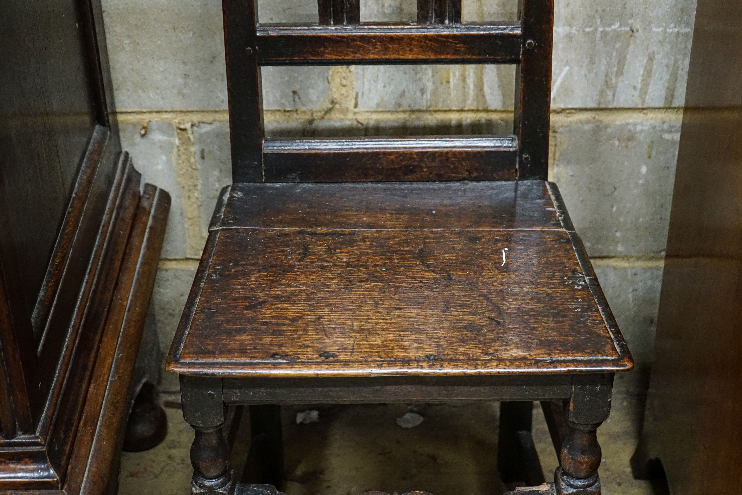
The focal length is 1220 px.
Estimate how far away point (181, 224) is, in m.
1.616
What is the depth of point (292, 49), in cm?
132.7
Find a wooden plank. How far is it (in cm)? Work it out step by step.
Pixel: (396, 306)
Endpoints: (199, 303), (596, 306)
Size in pixels = sqrt((596 - 199)**2 + (306 - 303)**2) = 397 px
True size ~ 37.7 cm
Depth = focal length * true size / size in pixels = 1220 * 37.7 / 397 = 115.9 cm
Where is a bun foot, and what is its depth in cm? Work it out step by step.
Pixel: (145, 422)
Endpoints: (139, 451), (152, 384)
Size in pixels = sqrt((152 - 139)**2 + (451 - 384)**2) = 68 px
True size ~ 9.0 cm
Depth = focal length * true size / size in pixels = 1220 * 9.0 / 68 = 161.5 cm
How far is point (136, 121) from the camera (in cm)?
154.5
